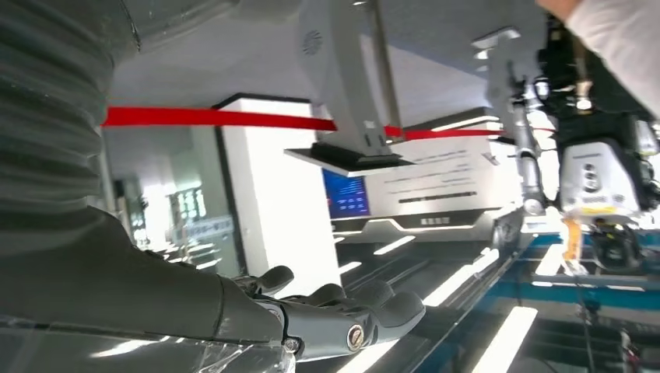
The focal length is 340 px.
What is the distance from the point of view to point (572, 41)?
5.528ft

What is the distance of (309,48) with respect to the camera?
4.236ft

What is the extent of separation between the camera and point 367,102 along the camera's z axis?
129.5 centimetres

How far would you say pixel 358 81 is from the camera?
50.32 inches

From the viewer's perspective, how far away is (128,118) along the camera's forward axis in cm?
81.3

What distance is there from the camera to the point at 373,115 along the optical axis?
1.306 m

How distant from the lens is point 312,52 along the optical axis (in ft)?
4.206
